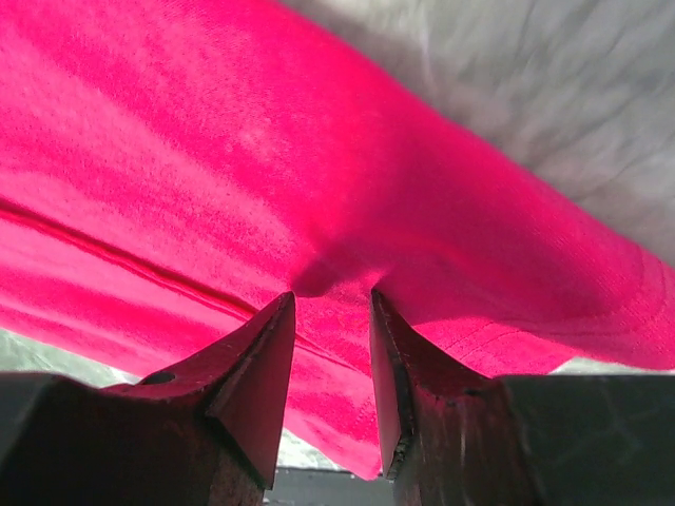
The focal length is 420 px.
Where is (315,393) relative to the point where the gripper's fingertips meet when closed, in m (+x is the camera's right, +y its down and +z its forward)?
(-0.008, 0.044, 0.031)

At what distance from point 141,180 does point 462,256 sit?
99 mm

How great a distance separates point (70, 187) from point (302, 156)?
84 millimetres

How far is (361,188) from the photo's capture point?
111 mm

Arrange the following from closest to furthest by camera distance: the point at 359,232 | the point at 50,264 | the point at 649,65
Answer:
the point at 649,65 → the point at 359,232 → the point at 50,264

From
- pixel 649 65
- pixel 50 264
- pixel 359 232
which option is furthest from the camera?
pixel 50 264

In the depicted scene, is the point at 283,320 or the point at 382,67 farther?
the point at 283,320

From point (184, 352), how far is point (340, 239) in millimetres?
99

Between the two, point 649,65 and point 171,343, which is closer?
point 649,65

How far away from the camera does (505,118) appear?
0.303 feet

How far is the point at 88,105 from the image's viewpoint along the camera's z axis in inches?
4.50

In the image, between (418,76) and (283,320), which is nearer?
(418,76)

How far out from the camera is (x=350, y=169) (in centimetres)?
10.8

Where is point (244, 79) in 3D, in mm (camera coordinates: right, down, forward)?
(-25, -41, 99)

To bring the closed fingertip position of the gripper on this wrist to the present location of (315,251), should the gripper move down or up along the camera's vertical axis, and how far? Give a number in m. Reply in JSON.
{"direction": "up", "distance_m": 0.018}

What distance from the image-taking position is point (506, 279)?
0.117 metres

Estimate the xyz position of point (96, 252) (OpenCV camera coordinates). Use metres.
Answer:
(-0.091, 0.001, 0.150)

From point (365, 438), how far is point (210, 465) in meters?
0.142

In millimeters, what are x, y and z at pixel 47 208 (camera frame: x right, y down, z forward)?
(-105, -15, 144)

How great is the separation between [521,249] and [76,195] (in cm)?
14.1

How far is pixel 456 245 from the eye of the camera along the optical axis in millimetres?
115

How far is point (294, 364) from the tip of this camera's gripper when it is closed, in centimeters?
4.0

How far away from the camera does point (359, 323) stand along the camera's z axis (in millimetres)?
151

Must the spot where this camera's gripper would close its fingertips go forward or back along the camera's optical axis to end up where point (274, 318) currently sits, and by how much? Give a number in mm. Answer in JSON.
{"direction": "back", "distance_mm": 33}

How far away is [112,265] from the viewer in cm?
15.3

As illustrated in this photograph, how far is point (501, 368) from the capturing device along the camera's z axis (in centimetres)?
14.9

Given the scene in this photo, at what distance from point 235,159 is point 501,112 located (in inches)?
2.73
